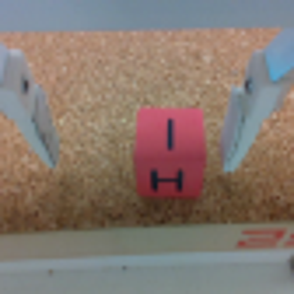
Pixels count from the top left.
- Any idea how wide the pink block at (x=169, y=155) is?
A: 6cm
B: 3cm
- B
